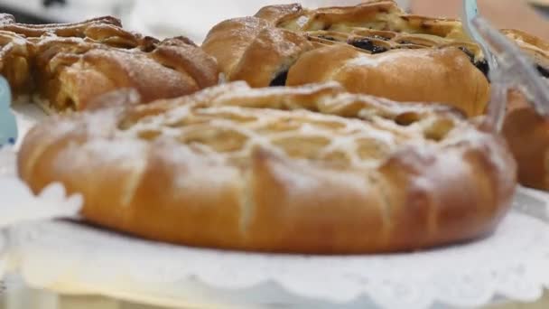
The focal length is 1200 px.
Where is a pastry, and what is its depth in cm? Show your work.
Position in the image: (278, 169)
Endpoints: (18, 158), (513, 180)
Size in the image = √((513 − 18)² + (180 − 158)²) = 495 px
Real size ≈ 28.0 cm
Depth = focal length × real size ÷ size in the image = 1200 × 28.0 ÷ 495 = 67.9 cm
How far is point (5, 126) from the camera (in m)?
0.777
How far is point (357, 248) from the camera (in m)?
0.668
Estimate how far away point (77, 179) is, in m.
0.672
